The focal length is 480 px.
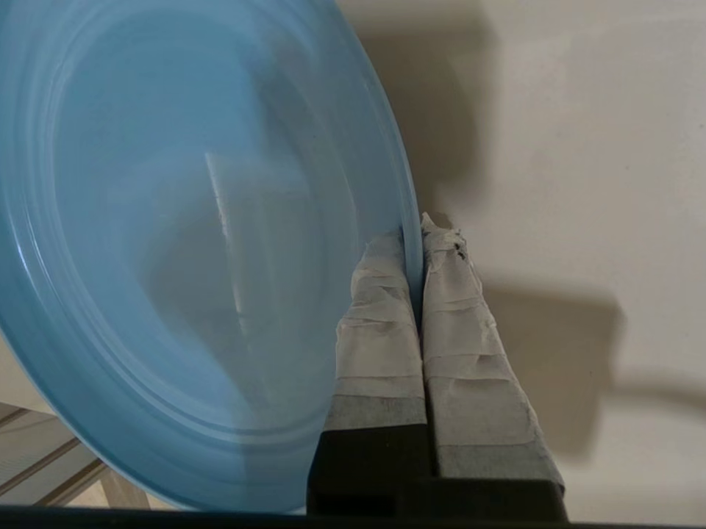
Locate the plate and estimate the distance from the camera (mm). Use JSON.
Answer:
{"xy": [159, 242], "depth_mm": 200}

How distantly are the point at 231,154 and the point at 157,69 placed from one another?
3.8 centimetres

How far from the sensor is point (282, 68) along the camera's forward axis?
148mm

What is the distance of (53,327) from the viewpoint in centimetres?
20.4

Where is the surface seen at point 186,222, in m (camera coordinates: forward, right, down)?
(0.194, -0.067, -0.017)

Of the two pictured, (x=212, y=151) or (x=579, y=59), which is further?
(x=212, y=151)

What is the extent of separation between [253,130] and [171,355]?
10.5cm

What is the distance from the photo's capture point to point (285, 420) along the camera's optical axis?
18.5 centimetres

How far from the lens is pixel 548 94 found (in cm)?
13.3

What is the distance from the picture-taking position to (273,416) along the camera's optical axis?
18.8cm

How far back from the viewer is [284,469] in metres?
0.18

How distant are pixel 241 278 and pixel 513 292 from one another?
0.342 feet

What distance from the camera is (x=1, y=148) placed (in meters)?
0.19

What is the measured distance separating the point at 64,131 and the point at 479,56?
159 millimetres

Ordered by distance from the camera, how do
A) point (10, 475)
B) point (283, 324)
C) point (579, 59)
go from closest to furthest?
point (579, 59)
point (283, 324)
point (10, 475)

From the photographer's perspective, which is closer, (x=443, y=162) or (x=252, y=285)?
(x=443, y=162)

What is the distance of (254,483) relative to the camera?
7.15 inches

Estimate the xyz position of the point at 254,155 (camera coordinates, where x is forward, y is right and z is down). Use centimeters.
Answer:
(17.2, -3.5, -3.9)
